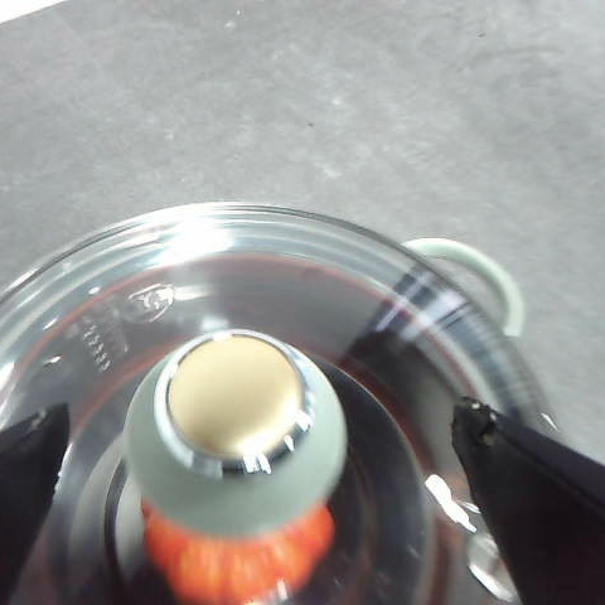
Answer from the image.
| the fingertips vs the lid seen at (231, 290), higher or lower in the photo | lower |
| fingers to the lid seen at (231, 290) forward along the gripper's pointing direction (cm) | 15.1 |
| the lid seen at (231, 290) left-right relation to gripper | left |
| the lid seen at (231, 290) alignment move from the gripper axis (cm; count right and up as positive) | -1.6, -2.1 |
